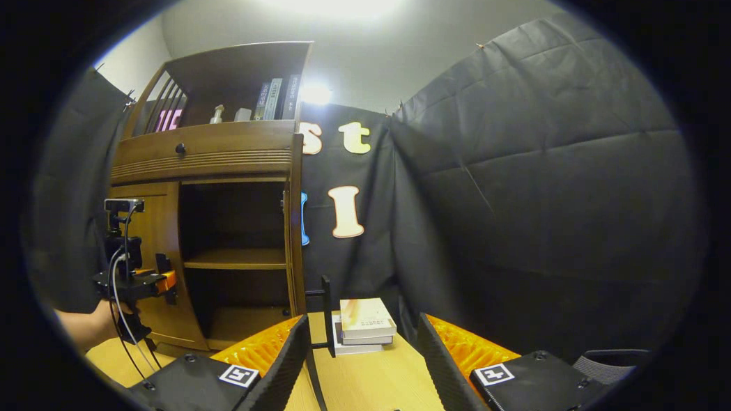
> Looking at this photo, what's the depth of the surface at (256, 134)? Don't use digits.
Forty-eight centimetres.
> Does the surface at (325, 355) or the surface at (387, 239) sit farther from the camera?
The surface at (387, 239).
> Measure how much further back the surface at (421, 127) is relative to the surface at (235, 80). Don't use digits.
Forty-two centimetres.
